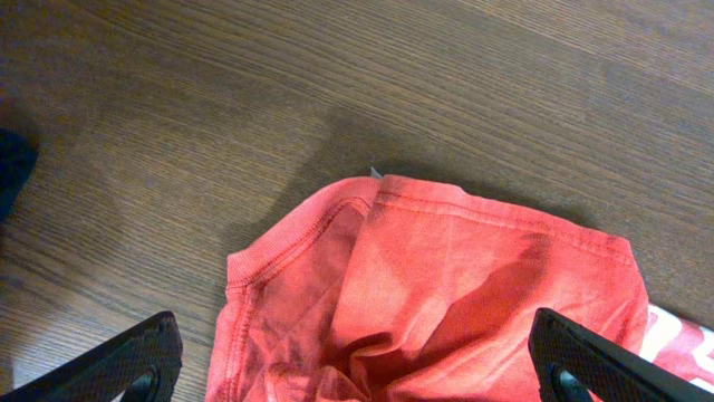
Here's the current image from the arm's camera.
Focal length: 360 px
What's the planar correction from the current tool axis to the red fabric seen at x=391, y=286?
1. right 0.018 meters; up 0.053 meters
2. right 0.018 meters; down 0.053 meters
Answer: 2
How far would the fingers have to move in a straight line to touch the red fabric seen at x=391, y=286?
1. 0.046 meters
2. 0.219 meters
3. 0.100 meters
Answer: 3
